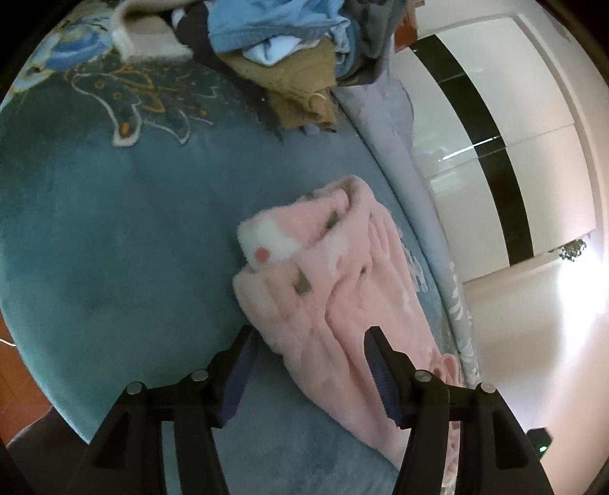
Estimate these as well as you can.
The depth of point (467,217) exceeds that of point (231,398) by one hundred fifty-one centimetres.
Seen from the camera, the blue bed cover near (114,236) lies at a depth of seven centimetres.
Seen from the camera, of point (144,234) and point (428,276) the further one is point (428,276).
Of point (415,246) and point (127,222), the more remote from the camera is point (415,246).
